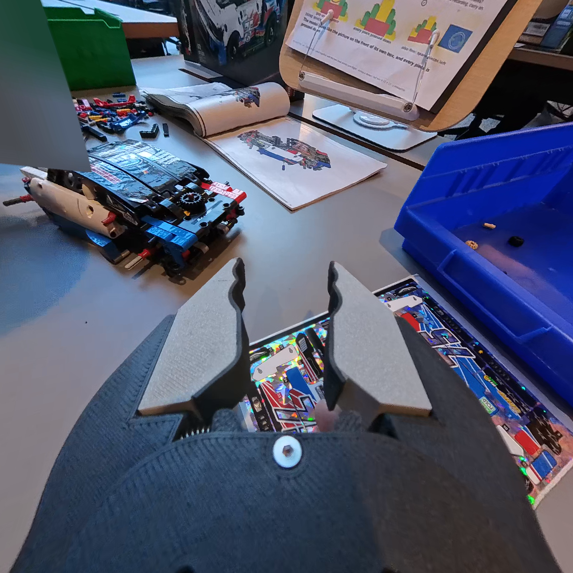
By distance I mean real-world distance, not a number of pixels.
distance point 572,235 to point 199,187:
446 mm
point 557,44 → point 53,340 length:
1939 mm
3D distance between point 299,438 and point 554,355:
203 mm
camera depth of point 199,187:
223 mm
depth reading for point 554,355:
158 mm
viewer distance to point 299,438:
52 mm
